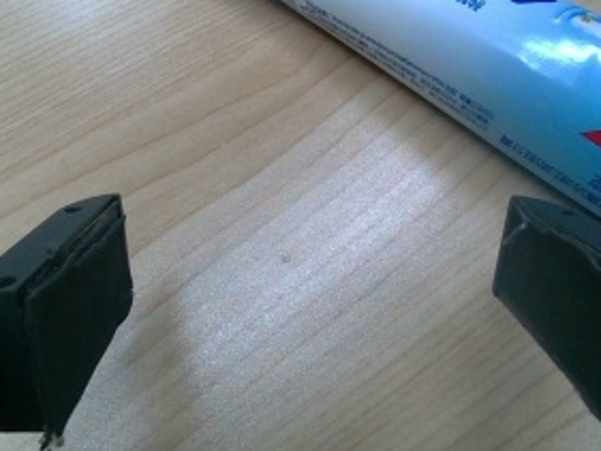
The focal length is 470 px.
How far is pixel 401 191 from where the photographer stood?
0.130 m

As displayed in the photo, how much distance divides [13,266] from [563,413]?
0.116 metres

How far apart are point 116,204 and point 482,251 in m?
0.091

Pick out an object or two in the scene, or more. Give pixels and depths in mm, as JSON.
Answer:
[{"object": "tube", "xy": [516, 67], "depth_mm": 112}]

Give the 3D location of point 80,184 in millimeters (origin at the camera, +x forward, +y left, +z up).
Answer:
(129, 62, 11)

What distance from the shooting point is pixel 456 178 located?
0.434 ft

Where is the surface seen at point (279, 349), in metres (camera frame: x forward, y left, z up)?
(0.111, 0.005, -0.030)

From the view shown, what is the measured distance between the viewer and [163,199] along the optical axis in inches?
5.01

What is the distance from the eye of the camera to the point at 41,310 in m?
0.065

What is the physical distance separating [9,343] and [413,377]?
84 millimetres

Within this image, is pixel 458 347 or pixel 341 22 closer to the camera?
pixel 458 347

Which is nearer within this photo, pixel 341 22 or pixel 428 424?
pixel 428 424

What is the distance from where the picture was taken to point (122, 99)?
14.1 centimetres

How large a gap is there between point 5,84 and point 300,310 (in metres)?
0.118

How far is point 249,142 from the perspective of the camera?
0.446 feet

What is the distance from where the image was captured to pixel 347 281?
0.390ft

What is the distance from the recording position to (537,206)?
0.088 m
